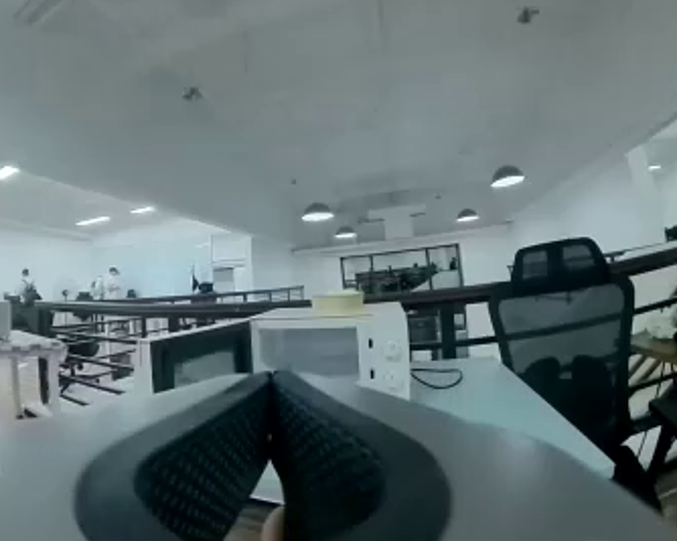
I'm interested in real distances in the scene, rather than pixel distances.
The distance separating pixel (309, 7) and pixel (544, 347) is roughly 3.10m.
The distance separating pixel (278, 144) and pixel (509, 345) is roughly 3.95m.
The distance separating pixel (276, 11) and pixel (100, 55) is roughly 1.88m.
As for pixel (544, 347) and pixel (276, 11), the farther away is pixel (276, 11).
Pixel (309, 7) sits 2.22m from the camera.
